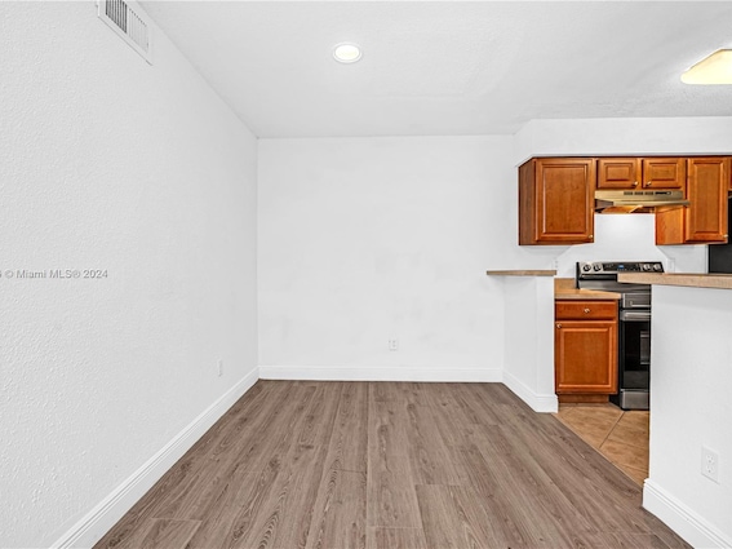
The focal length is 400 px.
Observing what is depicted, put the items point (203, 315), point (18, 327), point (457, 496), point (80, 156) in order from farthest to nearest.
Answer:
point (203, 315) > point (457, 496) > point (80, 156) > point (18, 327)

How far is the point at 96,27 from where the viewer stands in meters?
1.68

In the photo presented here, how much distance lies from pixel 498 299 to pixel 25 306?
12.3 ft

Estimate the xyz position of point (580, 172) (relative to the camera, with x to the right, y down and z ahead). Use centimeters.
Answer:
(194, -92, 371)

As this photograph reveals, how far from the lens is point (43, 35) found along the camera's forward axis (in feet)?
4.61

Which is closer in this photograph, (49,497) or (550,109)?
(49,497)

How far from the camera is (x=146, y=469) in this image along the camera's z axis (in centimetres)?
201

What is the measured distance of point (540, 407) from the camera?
330 centimetres

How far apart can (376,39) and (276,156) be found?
6.82ft

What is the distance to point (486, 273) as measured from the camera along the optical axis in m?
4.10

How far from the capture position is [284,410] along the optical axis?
3.22 m

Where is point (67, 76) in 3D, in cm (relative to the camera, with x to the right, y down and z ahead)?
(-114, -76, 152)

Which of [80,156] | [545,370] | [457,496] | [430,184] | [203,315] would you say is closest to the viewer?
[80,156]

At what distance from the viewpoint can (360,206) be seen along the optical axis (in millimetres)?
4144

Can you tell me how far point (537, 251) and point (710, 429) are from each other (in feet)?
8.57

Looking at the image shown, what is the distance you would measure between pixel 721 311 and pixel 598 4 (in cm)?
160

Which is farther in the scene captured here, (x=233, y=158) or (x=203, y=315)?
(x=233, y=158)

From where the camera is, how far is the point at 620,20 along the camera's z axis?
7.22 feet

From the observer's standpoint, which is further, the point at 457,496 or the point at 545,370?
the point at 545,370

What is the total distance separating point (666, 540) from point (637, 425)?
1535mm

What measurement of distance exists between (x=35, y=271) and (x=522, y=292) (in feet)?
11.3

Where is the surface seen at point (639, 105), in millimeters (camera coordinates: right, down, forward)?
(2231, -1381, 3358)

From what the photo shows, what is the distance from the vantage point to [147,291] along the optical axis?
2061mm
